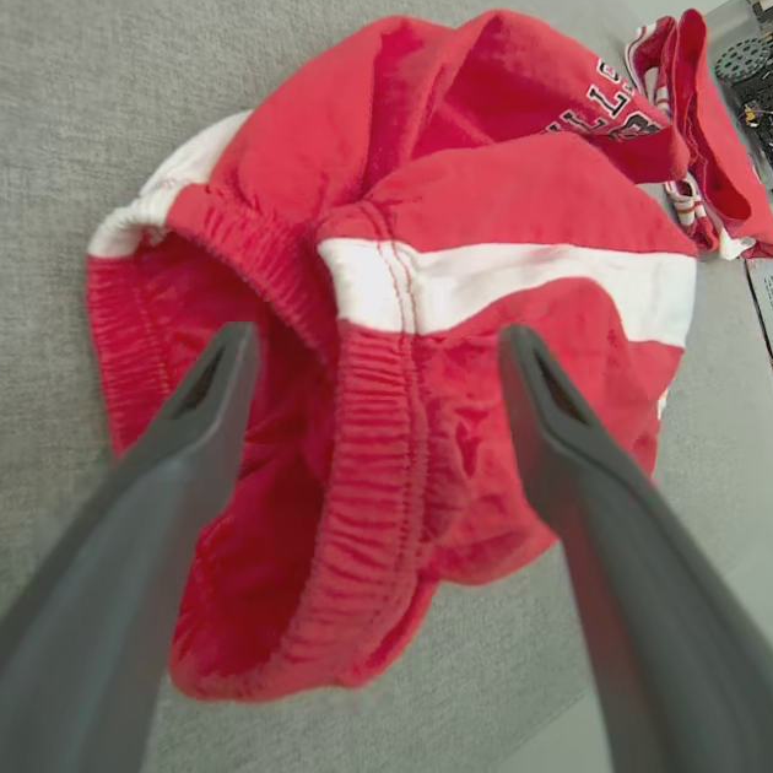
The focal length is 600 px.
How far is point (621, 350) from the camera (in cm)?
16.7
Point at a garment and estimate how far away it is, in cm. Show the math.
Pixel: (715, 192)
Endpoints: (655, 24), (739, 255)
Apparent span = √((739 − 655)² + (255 − 24)²) = 246 px
Physical span ≈ 18.7 cm
Distance = focal length × physical span / apparent span = 600 × 18.7 / 246 = 45.6 cm
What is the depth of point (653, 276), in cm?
21.1
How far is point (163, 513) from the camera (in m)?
0.071
